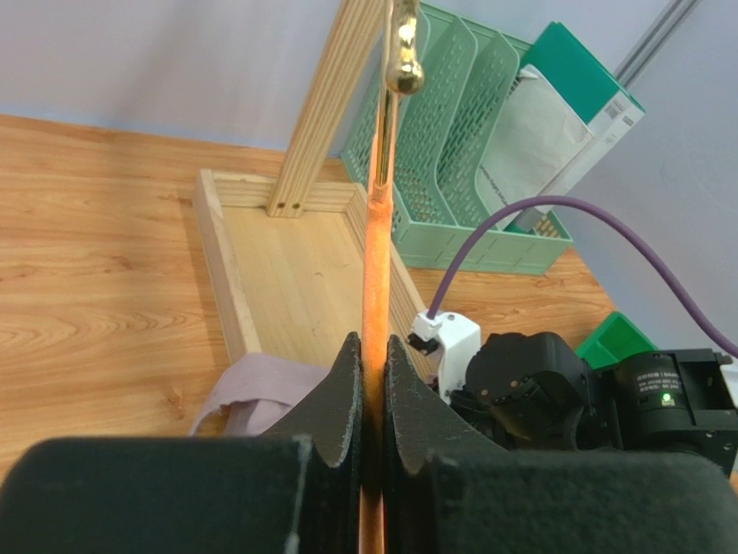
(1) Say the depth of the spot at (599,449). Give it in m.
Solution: 0.322
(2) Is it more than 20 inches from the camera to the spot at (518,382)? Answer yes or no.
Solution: No.
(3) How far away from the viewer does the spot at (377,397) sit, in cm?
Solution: 9.6
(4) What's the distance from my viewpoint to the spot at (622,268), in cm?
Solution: 92.7
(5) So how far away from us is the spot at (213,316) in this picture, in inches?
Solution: 21.9
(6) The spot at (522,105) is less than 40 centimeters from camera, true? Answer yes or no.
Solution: No.
